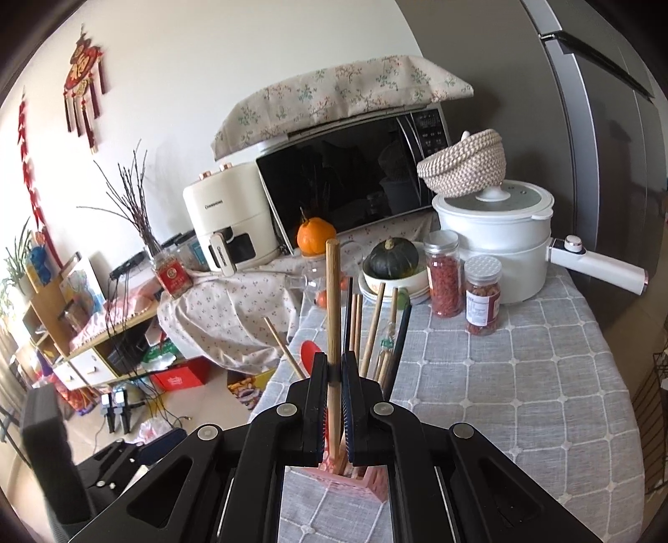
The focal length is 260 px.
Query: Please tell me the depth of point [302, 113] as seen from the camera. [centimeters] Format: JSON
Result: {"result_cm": 43.0}
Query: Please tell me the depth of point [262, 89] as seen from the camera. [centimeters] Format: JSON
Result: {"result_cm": 40.2}
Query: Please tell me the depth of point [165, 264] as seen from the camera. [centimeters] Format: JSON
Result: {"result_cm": 65.6}
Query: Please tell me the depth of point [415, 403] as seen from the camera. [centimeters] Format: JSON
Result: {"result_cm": 31.7}
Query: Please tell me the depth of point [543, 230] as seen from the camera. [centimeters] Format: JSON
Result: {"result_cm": 29.8}
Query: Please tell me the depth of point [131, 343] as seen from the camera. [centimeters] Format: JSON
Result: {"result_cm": 78.4}
